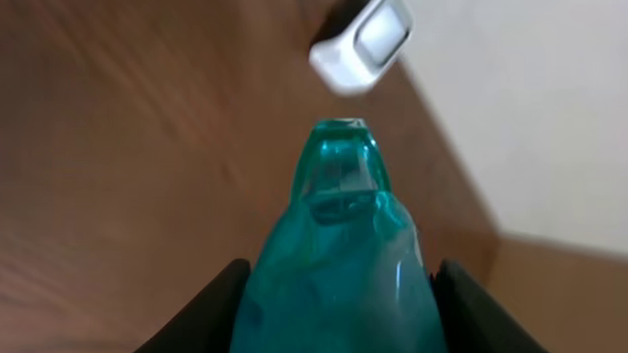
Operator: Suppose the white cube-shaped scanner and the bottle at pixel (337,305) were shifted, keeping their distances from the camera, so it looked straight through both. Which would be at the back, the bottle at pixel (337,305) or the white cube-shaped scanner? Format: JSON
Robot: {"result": "the white cube-shaped scanner"}
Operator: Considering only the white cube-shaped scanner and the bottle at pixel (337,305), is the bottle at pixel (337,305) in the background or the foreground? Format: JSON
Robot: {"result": "the foreground"}
